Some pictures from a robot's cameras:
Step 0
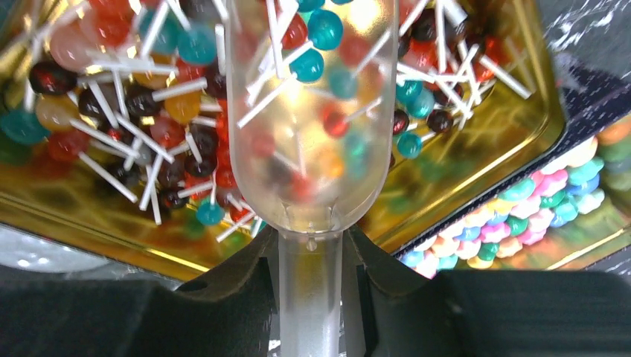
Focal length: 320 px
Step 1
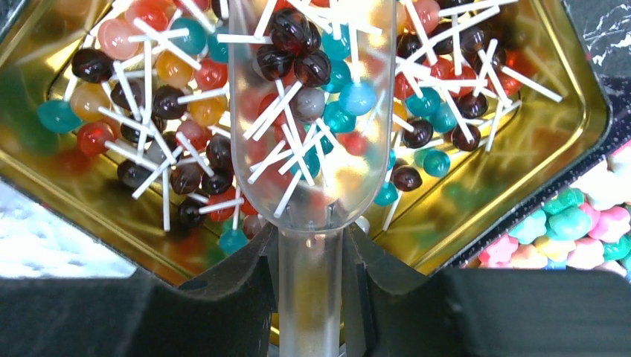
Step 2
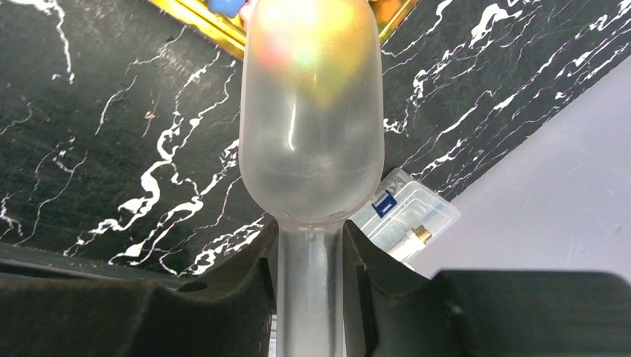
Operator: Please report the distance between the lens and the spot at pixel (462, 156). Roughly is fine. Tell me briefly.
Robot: About 0.43 metres from the camera.
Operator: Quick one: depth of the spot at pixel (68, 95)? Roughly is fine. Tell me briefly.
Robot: Roughly 0.21 metres.
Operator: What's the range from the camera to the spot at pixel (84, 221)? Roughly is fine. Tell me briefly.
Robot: Roughly 0.27 metres from the viewpoint.
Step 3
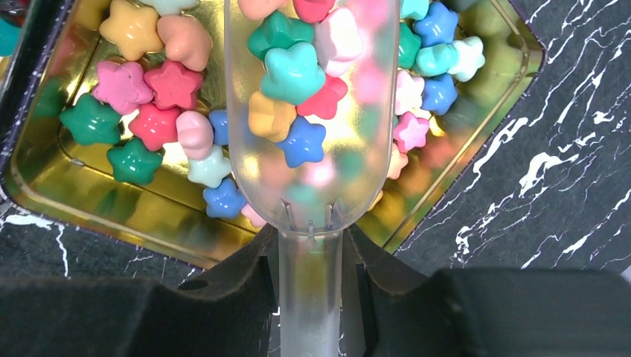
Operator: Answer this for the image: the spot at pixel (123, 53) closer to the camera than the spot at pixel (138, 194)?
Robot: Yes
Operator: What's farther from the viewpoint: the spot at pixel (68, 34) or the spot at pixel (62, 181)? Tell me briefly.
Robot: That would be the spot at pixel (62, 181).
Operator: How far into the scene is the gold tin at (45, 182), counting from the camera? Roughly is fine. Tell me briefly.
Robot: 0.13 metres, roughly.
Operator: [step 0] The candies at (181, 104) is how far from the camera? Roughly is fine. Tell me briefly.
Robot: 0.13 metres or so.
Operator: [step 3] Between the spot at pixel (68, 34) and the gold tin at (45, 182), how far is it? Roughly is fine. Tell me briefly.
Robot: Close to 0.06 metres.
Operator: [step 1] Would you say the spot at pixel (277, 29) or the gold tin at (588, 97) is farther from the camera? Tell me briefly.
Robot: I think the gold tin at (588, 97).
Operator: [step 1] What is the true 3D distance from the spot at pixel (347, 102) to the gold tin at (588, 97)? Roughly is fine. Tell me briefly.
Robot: Looks like 0.10 metres.
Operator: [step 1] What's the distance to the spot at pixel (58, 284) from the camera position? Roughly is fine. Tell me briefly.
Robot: 0.03 metres, roughly.
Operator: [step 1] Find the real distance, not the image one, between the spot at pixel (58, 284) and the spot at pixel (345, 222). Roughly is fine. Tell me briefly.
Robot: Close to 0.09 metres.
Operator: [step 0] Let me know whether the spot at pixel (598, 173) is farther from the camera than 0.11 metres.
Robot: Yes
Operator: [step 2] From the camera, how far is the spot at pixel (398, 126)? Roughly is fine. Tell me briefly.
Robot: Looks like 0.34 metres.
